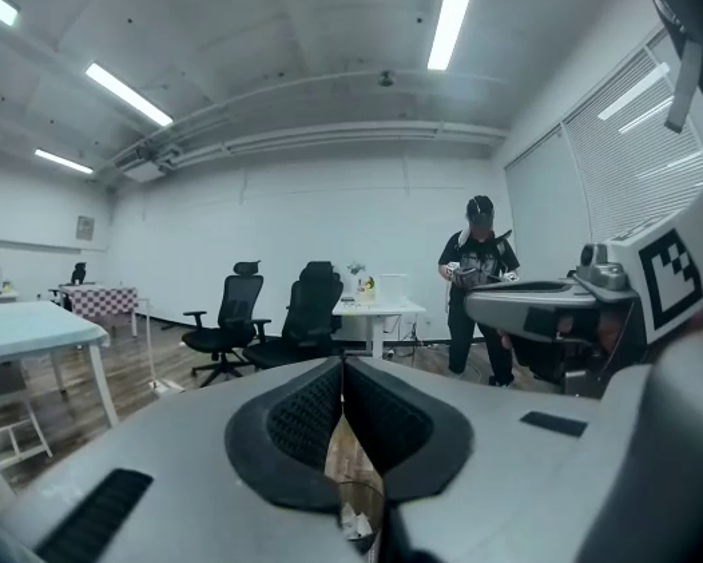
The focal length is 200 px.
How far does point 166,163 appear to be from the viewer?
2.234 m

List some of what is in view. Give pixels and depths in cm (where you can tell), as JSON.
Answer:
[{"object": "person", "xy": [481, 248]}, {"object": "trash can", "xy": [357, 514]}, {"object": "white table", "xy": [374, 309], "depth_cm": 132.8}]

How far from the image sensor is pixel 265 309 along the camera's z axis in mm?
2785

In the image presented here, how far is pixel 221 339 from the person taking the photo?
1.547m

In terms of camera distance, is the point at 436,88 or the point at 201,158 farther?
the point at 201,158

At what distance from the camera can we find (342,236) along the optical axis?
8.641 feet

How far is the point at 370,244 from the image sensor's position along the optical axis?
102.85 inches

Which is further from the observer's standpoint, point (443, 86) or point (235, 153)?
point (235, 153)

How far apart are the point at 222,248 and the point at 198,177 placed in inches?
59.47

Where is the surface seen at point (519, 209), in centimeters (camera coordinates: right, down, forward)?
(216.8, -86.7, 207.6)

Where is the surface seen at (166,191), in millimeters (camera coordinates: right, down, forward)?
(-3611, -1668, 2796)

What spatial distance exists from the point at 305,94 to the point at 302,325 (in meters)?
2.941

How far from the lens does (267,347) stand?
1.457 meters

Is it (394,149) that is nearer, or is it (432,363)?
(432,363)

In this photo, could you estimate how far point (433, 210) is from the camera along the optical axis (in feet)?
8.252

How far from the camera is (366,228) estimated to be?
260.2cm

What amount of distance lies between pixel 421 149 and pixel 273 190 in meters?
2.274

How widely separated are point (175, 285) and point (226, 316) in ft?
6.929
